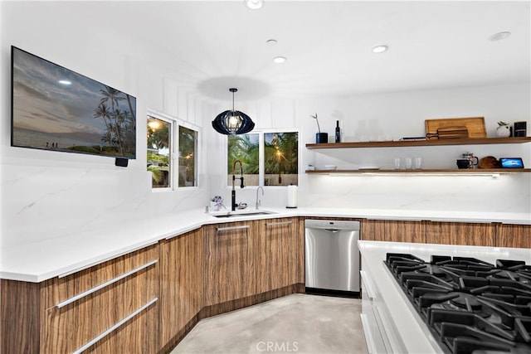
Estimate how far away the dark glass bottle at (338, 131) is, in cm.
371.5
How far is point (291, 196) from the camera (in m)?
3.709
